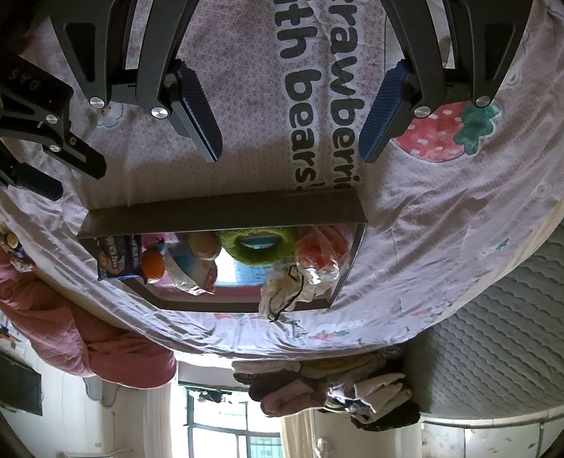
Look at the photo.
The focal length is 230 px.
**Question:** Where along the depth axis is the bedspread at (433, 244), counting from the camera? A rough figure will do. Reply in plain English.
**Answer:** Approximately 258 millimeters.

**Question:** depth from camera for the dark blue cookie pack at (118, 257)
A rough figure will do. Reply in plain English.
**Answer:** Roughly 188 millimeters from the viewpoint.

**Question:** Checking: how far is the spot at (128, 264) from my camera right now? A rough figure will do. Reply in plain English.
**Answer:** Roughly 188 millimeters from the viewpoint.

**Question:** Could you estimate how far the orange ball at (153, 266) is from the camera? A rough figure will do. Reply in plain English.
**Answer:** About 236 millimeters.

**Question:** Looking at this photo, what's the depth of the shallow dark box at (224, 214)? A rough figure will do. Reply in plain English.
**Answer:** Maybe 181 millimeters.

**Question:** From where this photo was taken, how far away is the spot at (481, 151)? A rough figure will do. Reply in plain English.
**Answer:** 139 millimeters or so.

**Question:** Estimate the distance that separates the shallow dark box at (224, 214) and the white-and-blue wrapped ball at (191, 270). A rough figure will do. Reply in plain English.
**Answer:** Approximately 74 millimeters.

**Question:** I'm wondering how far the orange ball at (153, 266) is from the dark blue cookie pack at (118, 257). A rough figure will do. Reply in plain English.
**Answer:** Estimated: 53 millimeters.

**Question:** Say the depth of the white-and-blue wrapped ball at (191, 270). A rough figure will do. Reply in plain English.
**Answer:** The camera is 211 millimeters from the white-and-blue wrapped ball at (191, 270).

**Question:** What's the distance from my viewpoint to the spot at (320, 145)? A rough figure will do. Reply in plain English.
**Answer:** Around 156 millimeters.

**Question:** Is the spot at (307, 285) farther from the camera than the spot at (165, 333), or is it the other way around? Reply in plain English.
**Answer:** The spot at (165, 333) is further away.

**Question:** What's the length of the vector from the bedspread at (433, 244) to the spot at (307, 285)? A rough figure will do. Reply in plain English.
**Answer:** roughly 182 millimeters

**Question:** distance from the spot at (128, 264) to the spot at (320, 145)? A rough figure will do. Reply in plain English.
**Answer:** About 204 millimeters.

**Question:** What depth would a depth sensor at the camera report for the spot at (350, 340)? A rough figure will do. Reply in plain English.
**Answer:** Roughly 660 millimeters from the viewpoint.

